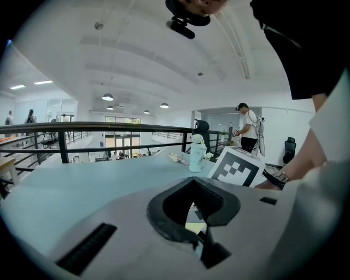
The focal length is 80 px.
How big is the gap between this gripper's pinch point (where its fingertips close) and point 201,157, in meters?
0.366

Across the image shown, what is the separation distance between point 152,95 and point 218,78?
13.433 ft

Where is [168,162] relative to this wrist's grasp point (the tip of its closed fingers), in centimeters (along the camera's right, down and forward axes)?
(-4.2, 12.6, 47.3)

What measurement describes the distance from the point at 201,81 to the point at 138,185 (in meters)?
4.897

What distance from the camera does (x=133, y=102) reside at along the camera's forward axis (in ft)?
18.419

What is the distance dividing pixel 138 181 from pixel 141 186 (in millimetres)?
40

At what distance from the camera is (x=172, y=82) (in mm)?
4026

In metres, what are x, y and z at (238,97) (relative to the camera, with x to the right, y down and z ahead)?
(2.792, -1.696, 2.735)

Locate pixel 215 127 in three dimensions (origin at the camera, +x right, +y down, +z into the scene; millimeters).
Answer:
(2466, -566, 4399)

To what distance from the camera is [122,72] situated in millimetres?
2875

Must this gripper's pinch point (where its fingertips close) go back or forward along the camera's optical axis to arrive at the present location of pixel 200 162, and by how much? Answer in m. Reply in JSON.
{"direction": "forward", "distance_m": 0.332}

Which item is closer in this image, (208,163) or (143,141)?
(208,163)

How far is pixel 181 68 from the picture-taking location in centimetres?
297.1

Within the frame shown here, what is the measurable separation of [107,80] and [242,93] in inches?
253.95

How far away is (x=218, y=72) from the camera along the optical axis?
106.07 inches

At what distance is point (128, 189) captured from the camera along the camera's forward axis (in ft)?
0.869

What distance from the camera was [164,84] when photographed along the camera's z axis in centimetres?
418.1

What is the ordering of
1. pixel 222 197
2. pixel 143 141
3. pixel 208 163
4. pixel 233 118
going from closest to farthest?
pixel 222 197
pixel 208 163
pixel 233 118
pixel 143 141

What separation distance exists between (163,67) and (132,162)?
158.43 inches

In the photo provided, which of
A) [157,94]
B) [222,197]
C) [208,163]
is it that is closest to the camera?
[222,197]

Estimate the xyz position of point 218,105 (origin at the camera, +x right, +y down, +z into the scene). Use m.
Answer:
(2.159, -1.522, 3.512)

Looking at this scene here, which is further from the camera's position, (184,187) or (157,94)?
(157,94)

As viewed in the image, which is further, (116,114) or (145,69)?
(116,114)

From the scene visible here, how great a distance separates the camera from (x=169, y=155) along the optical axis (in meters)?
0.682

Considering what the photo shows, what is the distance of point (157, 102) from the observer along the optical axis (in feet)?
20.428

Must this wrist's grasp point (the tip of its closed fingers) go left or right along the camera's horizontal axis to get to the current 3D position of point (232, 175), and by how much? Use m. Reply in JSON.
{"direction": "right", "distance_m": 0.075}

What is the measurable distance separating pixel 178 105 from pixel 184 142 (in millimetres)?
4708
